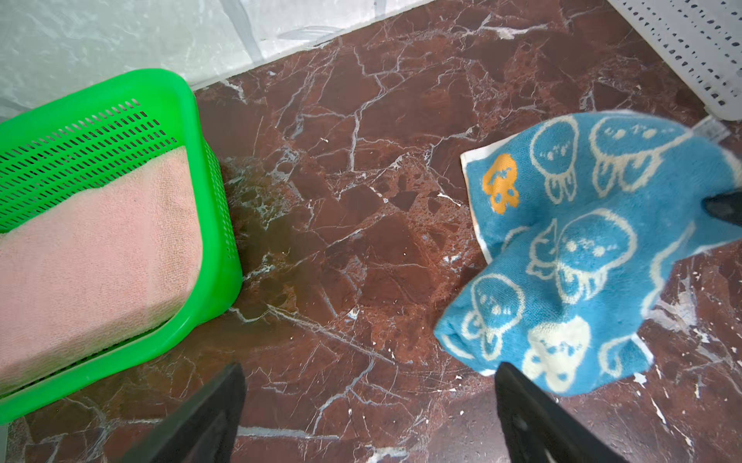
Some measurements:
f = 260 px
How should the gripper move sideways to get away from the pink towel located at (101, 262): to the left or to the right?
a. left b. right
b. right
which way does the pink towel located at (101, 262) move in the image to get to the green basket located at (70, 145), up or down?
a. down b. up
b. up
What's the horizontal direction, as seen in this image, that the green basket located at (70, 145) should be moved to line up with the gripper?
a. left b. right
b. right
